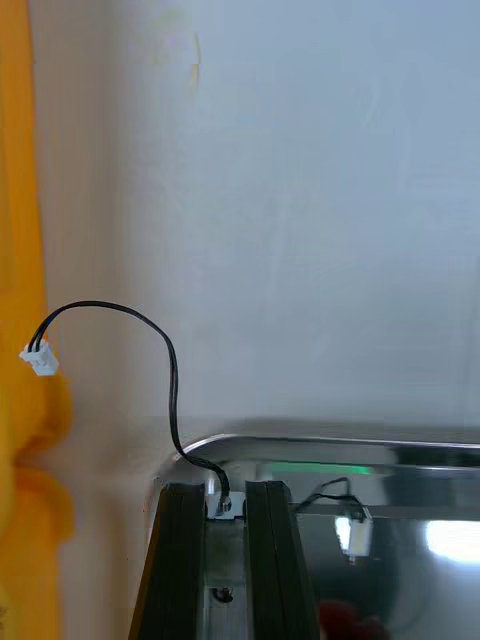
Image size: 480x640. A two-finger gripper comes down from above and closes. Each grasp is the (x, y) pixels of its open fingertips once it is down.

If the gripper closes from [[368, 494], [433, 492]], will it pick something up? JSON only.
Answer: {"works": false, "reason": "misses"}

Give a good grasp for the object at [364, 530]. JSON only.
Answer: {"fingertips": [[322, 519], [383, 529]]}

